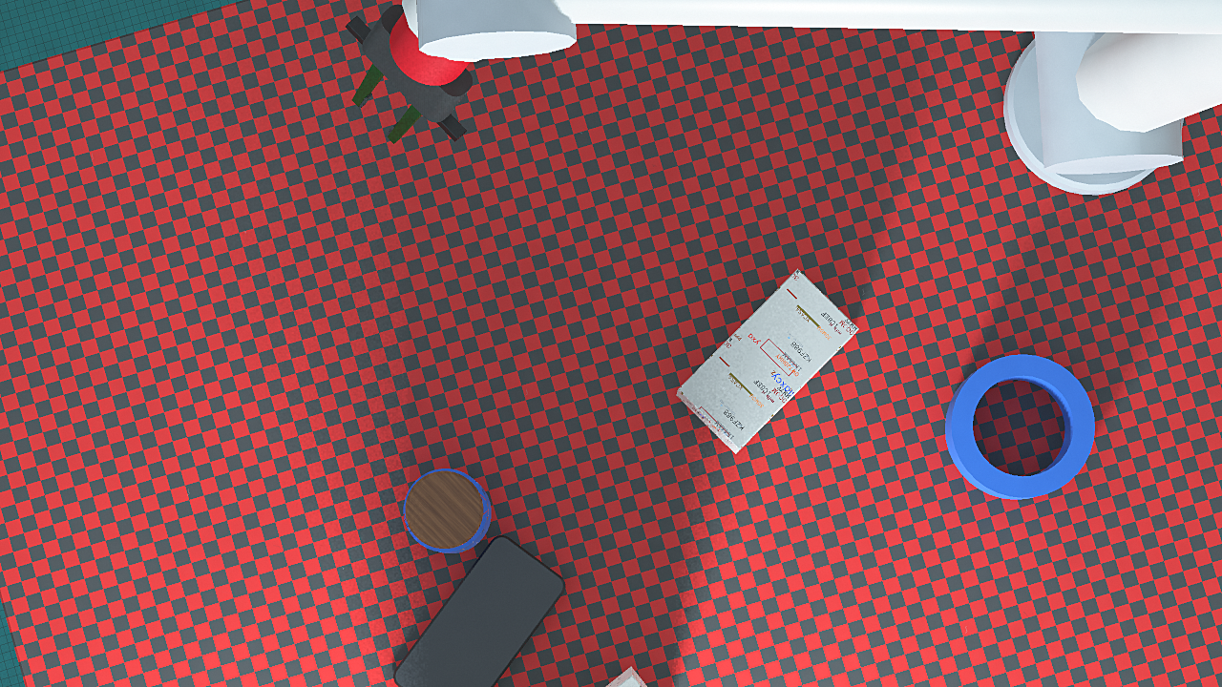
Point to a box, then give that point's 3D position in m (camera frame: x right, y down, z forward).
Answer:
(767, 361), at (0.116, 0.013, 2.442)

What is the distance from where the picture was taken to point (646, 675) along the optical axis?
249.9cm

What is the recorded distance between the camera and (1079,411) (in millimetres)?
2465

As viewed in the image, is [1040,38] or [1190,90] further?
[1040,38]

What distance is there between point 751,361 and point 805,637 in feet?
0.735

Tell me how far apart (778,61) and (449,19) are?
0.481m

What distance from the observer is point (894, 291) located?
2521 mm

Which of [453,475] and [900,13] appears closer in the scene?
[900,13]

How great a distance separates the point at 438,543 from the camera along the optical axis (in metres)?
2.403

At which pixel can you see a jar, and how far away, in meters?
(447, 510), 2.404 meters

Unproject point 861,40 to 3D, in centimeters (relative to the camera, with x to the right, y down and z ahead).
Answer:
(19.4, -23.5, 253.6)

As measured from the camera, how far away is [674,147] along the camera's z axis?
99.61 inches

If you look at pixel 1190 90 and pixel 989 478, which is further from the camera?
pixel 989 478

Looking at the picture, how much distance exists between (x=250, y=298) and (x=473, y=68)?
0.811 feet

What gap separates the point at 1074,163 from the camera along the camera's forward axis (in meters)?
2.415

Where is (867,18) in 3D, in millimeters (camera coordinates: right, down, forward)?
(163, -206, 2078)

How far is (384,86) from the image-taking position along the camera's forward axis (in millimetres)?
2534

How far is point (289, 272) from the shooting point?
252.4 cm

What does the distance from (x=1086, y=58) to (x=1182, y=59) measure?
6.63 inches
